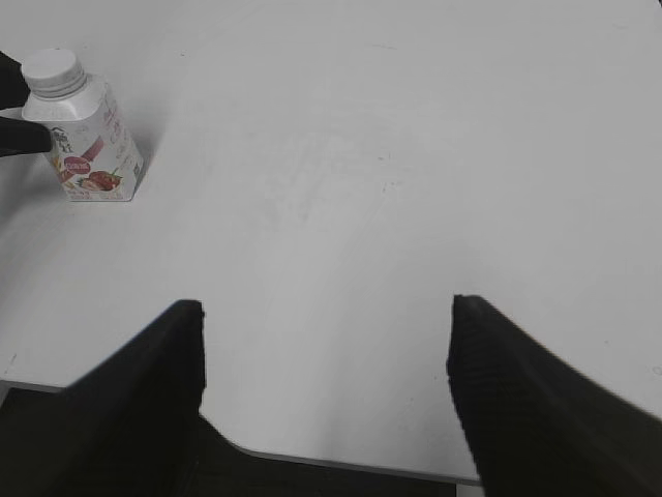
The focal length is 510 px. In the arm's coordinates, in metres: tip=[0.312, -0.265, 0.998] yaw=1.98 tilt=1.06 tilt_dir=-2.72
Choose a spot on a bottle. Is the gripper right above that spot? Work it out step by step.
Bottle: at (88, 140)
Spot straight below the gripper: (333, 496)
Offset right in the image ≈ -0.182 m
Offset up in the image ≈ 0.237 m
Image right, in the arm's axes = (cos(yaw), sin(yaw)) = (cos(1.98), sin(1.98)) = (-0.398, 0.917)
Image up, in the arm's axes = (-sin(yaw), cos(yaw)) = (-0.917, -0.398)
Move = offset right × image right + offset up × image up = -0.182 × (-0.398, 0.917) + 0.237 × (-0.917, -0.398) = (-0.145, -0.261) m
Goal = tip + move = (0.312, -0.265) + (-0.145, -0.261) = (0.167, -0.526) m
Length of the move = √((-0.145)² + (-0.261)²) = 0.299 m
Lined up (within 0.02 m)? 0.299 ≥ 0.02, so no
